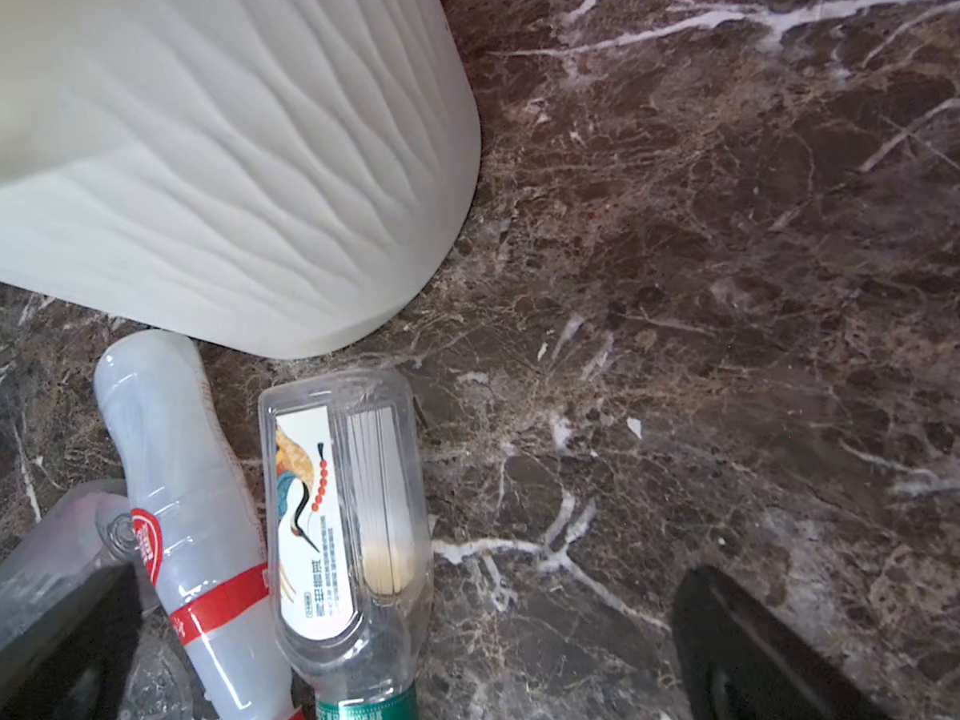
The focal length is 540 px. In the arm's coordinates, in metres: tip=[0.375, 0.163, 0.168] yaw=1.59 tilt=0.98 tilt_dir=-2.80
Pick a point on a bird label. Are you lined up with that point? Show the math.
Bird label: at (312, 538)
Where the gripper would land if lowered straight down: (564, 577)
Gap right in the picture ≈ -0.081 m
Gap up in the picture ≈ 0.012 m
Picture right, in the arm's axes = (cos(yaw), sin(yaw)) = (cos(1.59), sin(1.59)) = (-0.019, 1.000)
Picture up, in the arm's axes = (-sin(yaw), cos(yaw)) = (-1.000, -0.019)
Move = gap right × picture right + gap up × picture up = -0.081 × (-0.019, 1.000) + 0.012 × (-1.000, -0.019) = (-0.010, -0.081) m
Goal = tip + move = (0.375, 0.163) + (-0.010, -0.081) = (0.365, 0.082) m
Length of the move = √((-0.010)² + (-0.081)²) = 0.082 m
Lined up (within 0.02 m)? 0.082 ≥ 0.02, so no
